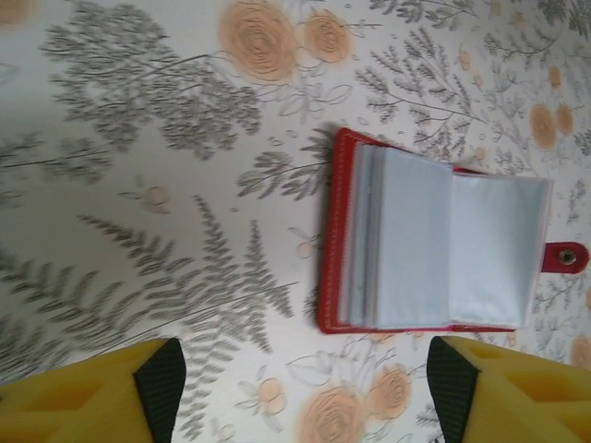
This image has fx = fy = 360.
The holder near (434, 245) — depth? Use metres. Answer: Somewhere near 0.208 metres.
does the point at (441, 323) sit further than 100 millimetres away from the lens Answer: Yes.
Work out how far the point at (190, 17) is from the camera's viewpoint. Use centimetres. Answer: Maybe 15.8 centimetres.
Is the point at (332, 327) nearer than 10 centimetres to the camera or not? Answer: No.
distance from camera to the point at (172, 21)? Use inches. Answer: Looks like 6.0 inches.
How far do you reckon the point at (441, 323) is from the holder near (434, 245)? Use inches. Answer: Close to 1.8 inches.
